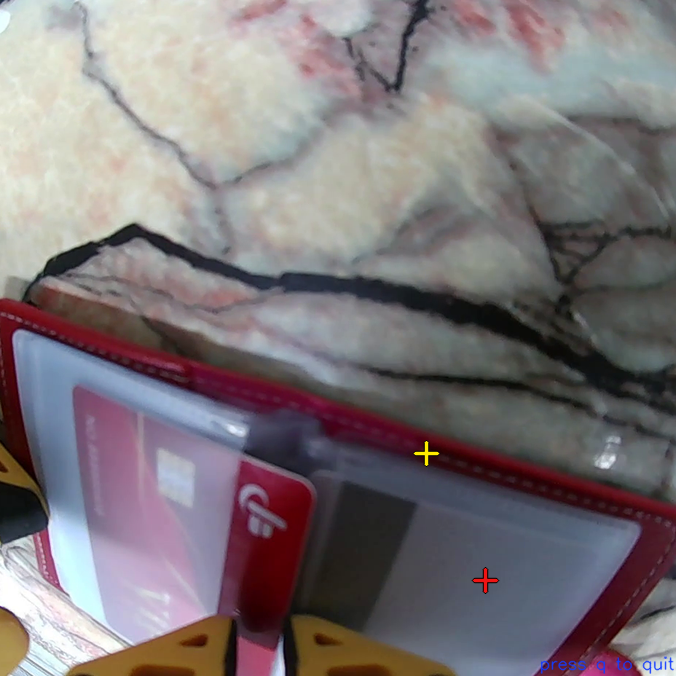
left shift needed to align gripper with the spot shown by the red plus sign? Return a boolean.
False

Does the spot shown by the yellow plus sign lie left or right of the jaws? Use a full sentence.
The spot shown by the yellow plus sign is positioned to the gripper's right.

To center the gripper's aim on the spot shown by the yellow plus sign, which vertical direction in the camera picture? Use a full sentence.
Judging by the wrist camera, the tool tip reaches alignment with the spot shown by the yellow plus sign by moving up.

